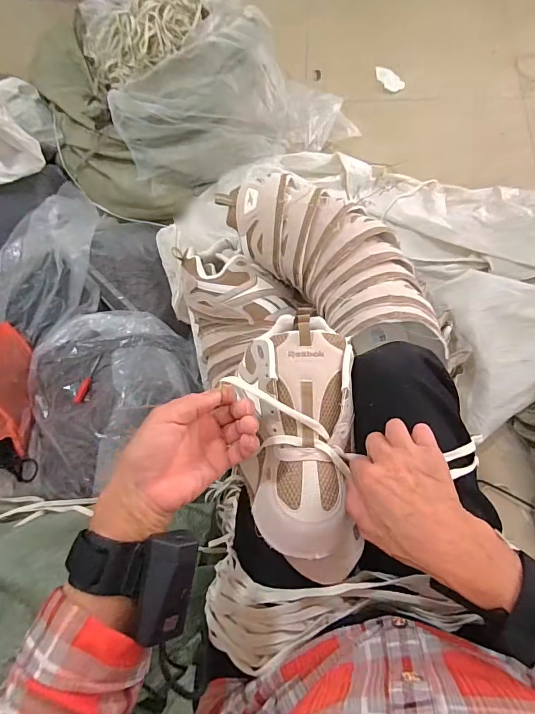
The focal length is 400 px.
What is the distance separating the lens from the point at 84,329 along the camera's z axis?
78.7 centimetres

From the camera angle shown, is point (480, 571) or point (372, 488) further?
point (372, 488)

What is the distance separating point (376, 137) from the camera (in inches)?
41.87

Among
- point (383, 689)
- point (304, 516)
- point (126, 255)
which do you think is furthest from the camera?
point (126, 255)

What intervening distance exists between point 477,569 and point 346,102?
122.4 centimetres

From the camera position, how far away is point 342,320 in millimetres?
520

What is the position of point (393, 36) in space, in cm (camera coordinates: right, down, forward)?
(38.5, -97.4, 118.3)

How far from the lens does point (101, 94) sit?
991 mm

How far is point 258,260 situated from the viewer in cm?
57.1

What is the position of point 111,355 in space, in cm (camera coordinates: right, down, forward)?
(-28.9, -0.2, 75.9)

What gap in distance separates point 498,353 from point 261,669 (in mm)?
664

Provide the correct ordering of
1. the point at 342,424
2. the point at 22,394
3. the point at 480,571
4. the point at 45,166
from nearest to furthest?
the point at 480,571
the point at 342,424
the point at 22,394
the point at 45,166

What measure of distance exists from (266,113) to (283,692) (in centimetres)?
103.1

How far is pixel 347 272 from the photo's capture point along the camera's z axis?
544 millimetres

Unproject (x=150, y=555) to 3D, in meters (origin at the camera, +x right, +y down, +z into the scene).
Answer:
(-0.080, 0.138, 0.281)

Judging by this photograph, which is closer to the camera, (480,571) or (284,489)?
(480,571)

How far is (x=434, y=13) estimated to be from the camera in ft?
3.959

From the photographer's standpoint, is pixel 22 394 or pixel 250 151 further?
pixel 250 151

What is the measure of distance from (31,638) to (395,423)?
1.017ft

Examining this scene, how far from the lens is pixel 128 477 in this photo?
1.004 feet

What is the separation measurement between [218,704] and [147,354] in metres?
0.544

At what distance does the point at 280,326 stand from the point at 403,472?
210 millimetres

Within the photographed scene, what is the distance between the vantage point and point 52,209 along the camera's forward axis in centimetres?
94.6
